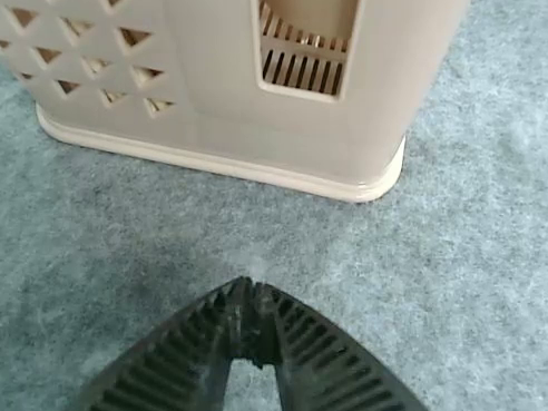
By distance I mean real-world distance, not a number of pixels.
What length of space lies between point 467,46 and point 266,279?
0.138 m

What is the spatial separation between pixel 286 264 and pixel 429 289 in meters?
0.050

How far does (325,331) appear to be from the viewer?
0.357 feet

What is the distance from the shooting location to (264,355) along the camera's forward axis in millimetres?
115

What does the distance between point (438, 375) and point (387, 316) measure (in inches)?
0.93

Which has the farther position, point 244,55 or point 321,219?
point 321,219

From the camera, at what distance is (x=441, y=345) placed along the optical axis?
16.4 centimetres

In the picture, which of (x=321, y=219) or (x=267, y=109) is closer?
(x=267, y=109)

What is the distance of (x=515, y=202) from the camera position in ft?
0.611

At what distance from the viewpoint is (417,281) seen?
0.173 m

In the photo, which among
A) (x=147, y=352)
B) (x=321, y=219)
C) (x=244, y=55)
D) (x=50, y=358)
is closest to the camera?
(x=147, y=352)

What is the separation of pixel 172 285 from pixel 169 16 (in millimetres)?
89

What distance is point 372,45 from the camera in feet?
0.377

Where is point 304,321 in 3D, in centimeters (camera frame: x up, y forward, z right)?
(-2.6, 11.1, 0.7)

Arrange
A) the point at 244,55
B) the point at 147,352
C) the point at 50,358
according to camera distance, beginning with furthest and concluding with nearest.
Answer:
the point at 50,358 → the point at 244,55 → the point at 147,352

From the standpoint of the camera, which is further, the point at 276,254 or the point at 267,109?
the point at 276,254

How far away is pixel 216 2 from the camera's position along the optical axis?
11.5cm

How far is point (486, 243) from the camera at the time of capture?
0.179m

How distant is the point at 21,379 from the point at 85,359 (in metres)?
0.019

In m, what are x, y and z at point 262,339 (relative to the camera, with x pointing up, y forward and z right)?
(-0.030, 0.115, -0.003)

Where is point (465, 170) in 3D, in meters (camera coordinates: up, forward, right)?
(0.013, 0.192, 0.074)

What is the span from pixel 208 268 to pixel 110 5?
3.50 inches

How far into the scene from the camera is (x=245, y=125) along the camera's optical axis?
161 millimetres
